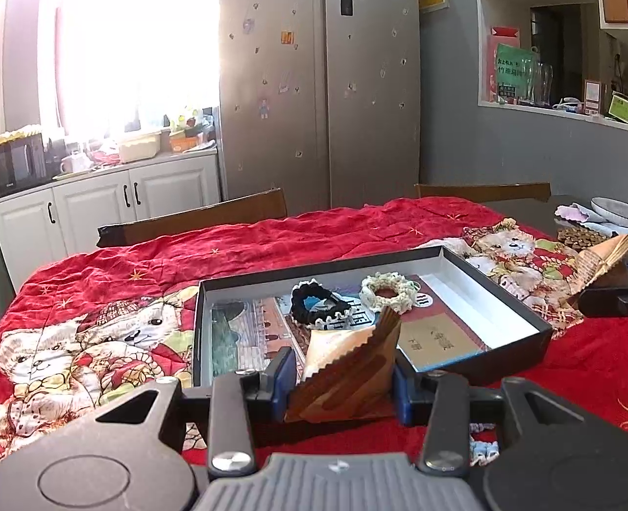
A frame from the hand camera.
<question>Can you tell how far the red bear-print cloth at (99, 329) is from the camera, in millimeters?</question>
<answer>391 mm</answer>
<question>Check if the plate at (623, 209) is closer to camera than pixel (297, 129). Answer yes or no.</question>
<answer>yes</answer>
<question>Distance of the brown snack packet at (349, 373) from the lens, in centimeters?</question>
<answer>12.0 cm</answer>
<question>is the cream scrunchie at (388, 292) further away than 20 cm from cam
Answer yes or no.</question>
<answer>yes</answer>
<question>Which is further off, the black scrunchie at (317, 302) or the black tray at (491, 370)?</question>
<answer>the black scrunchie</answer>
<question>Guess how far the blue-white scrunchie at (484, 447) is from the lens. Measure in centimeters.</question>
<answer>20.8 cm</answer>
